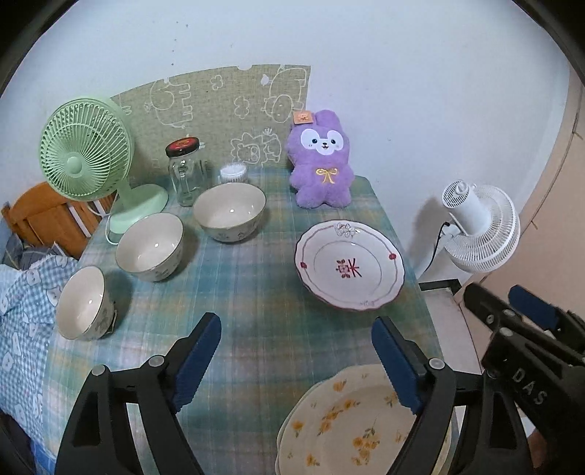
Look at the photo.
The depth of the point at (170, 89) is 34.3 cm.
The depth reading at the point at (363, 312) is 31.2 cm.
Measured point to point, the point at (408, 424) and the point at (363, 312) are 17.6 cm apart.
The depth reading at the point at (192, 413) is 20.5 cm.
